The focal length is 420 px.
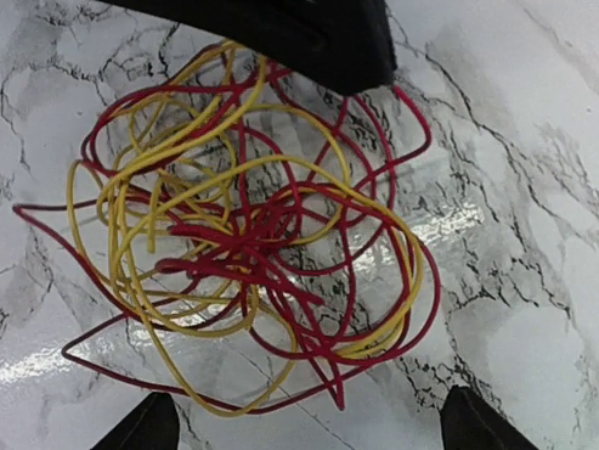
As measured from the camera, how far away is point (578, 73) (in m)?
0.155

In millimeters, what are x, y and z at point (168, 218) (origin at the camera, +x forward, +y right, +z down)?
(148, -48, -2)

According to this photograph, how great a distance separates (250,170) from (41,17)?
146 mm

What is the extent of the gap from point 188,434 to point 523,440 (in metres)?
0.122

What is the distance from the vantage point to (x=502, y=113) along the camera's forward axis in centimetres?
15.4

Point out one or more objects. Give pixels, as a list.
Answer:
- cables (244, 243)

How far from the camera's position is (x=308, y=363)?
5.75 inches

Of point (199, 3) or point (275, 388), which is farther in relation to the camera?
point (275, 388)

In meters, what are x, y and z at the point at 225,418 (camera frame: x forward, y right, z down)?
(0.145, -0.028, 0.073)

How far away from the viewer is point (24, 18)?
0.171 metres

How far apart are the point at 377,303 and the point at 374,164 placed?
51 millimetres

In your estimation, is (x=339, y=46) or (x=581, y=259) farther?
(x=581, y=259)

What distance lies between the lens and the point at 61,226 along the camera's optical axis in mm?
156

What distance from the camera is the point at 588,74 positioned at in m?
0.154

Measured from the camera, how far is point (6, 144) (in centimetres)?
16.2

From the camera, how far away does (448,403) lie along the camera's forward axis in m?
0.094

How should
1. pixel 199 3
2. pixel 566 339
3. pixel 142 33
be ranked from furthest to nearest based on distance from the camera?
pixel 142 33 > pixel 566 339 > pixel 199 3

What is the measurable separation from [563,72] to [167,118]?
17.5cm
